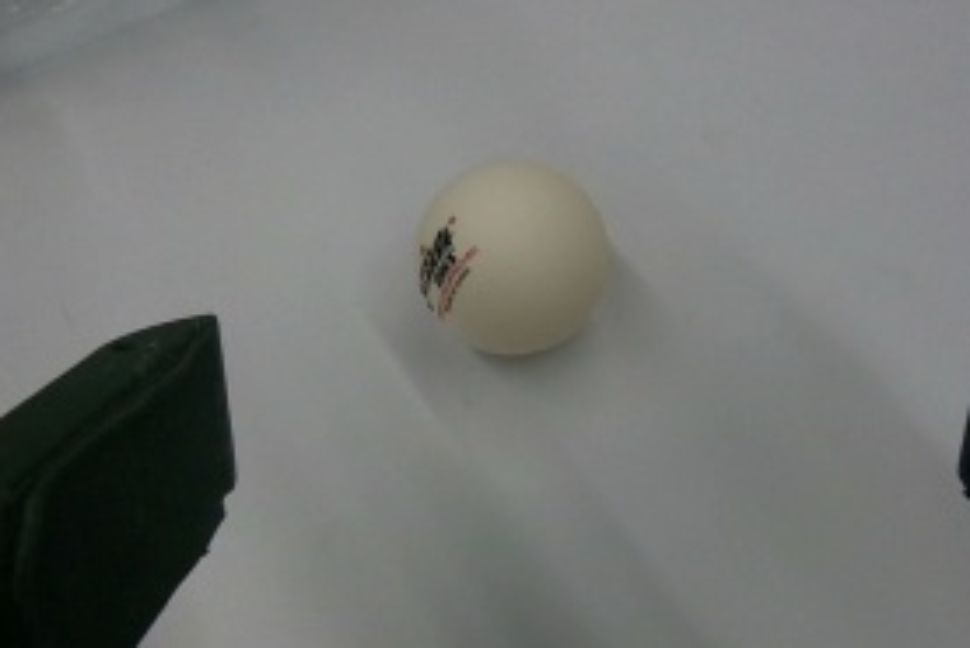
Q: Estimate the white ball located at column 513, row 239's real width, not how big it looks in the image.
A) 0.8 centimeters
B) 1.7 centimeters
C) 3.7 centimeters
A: C)
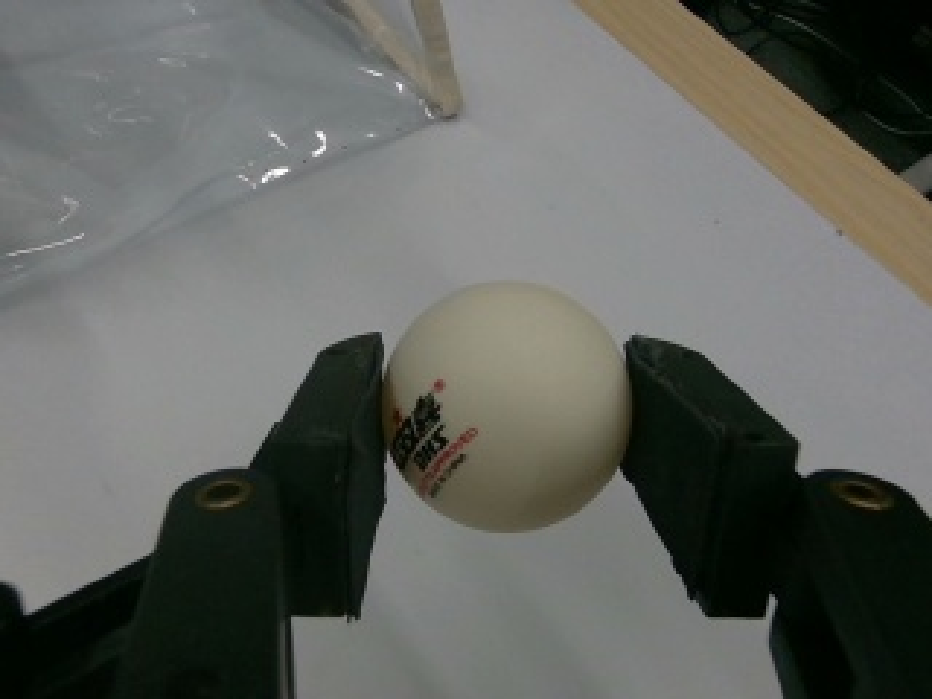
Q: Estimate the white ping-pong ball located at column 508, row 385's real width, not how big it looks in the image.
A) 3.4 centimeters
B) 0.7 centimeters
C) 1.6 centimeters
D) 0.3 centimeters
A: A)
